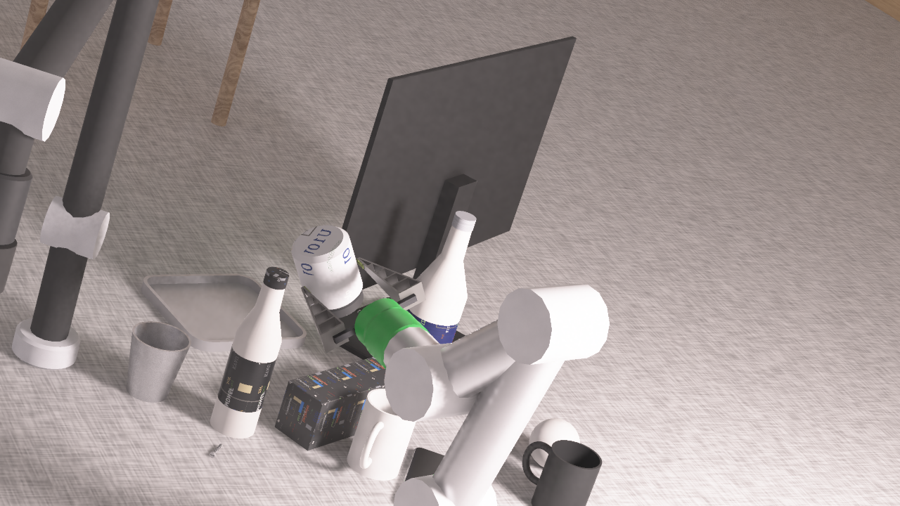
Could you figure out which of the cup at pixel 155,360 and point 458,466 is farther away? The cup at pixel 155,360
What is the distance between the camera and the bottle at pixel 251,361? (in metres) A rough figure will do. Approx. 2.4 meters
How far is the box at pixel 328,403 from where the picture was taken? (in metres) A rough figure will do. Approx. 2.5 meters
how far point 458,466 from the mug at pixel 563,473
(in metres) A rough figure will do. Approx. 0.4 meters
